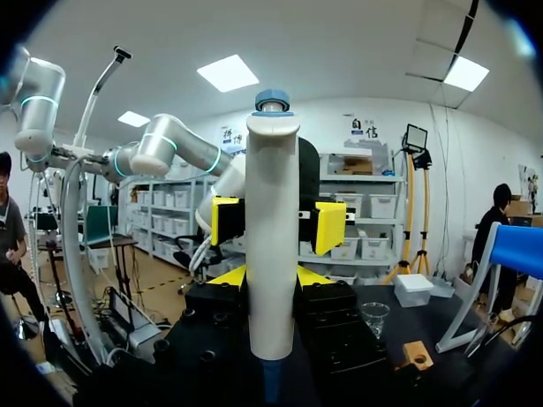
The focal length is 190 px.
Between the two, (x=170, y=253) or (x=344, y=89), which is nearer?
(x=344, y=89)

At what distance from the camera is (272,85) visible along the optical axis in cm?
214.8

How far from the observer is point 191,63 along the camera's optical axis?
1595mm

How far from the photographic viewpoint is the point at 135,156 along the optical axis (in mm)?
426

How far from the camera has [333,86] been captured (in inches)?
79.29

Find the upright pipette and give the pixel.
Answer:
(273, 222)

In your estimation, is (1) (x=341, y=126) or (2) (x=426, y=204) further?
(1) (x=341, y=126)

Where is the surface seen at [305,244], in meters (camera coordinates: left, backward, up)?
(-0.349, -1.845, -0.413)

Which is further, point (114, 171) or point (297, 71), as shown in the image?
point (297, 71)

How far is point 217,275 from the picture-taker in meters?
2.204

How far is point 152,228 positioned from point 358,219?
318.3 centimetres

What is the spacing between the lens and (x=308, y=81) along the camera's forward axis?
1.997 metres

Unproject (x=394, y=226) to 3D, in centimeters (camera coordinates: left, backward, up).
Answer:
(-146.1, -186.5, -28.2)

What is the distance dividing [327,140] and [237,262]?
6.304 feet

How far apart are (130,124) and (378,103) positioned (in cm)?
482.3

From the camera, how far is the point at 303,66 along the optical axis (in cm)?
172.0

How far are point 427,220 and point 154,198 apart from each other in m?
3.965

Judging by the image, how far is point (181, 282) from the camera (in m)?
2.068
